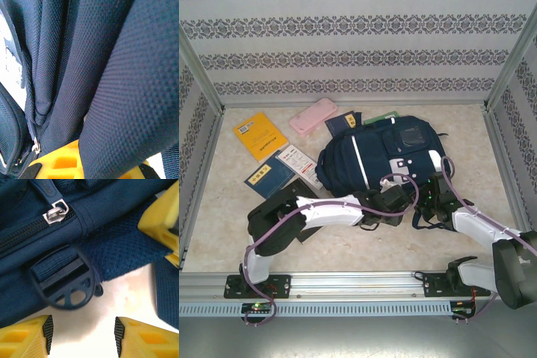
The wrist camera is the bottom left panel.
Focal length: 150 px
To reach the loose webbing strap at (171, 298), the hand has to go right.
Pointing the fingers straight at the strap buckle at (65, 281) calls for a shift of 0.4 inches left and 1.2 inches up.
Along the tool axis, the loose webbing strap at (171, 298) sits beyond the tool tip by 1.4 inches.
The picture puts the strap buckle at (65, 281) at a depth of 3.2 inches.
